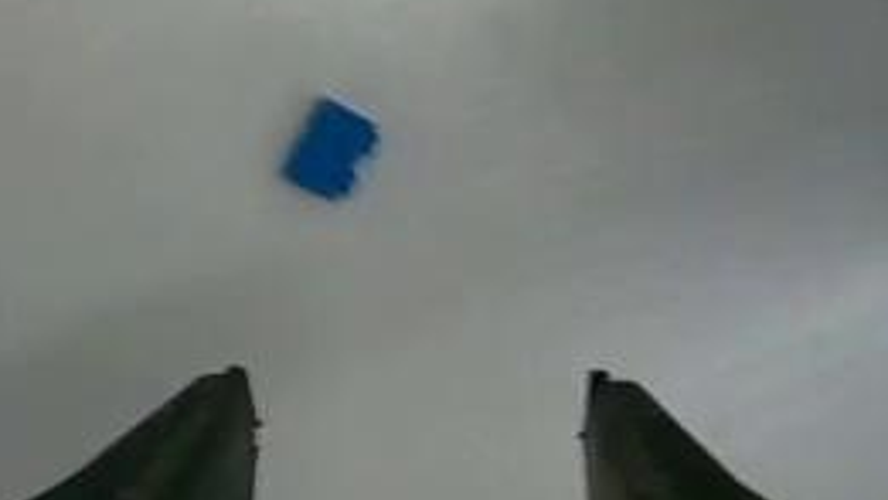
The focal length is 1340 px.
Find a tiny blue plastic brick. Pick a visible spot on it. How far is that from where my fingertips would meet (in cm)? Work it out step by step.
Where the fingertips would meet: pixel (415, 410), depth ≈ 14.9 cm
Tiny blue plastic brick: pixel (338, 137), depth ≈ 23.3 cm
Ahead = object depth - fingertip depth = 23.3 - 14.9 = 8.4 cm
Right of the fingertips ≈ -1.7 cm
Down from the fingertips ≈ -3.7 cm
Distance = √(ahead² + right² + down²) = √(8.4² + (-1.7)² + (-3.7)²) = 9.3 cm
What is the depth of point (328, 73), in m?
0.234
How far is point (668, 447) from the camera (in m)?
0.118
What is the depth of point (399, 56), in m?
0.237
